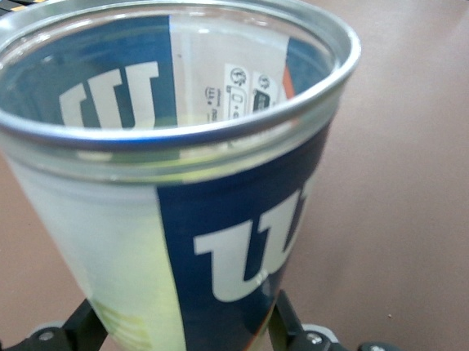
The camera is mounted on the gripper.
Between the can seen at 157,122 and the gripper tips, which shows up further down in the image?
The gripper tips.
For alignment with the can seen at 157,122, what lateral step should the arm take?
Left by 1.5 cm.
